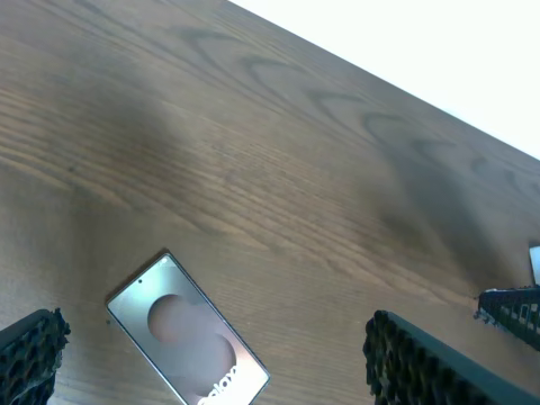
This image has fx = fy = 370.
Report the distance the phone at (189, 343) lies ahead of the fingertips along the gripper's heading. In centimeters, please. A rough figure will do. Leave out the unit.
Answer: 18
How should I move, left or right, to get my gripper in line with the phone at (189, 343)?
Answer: left
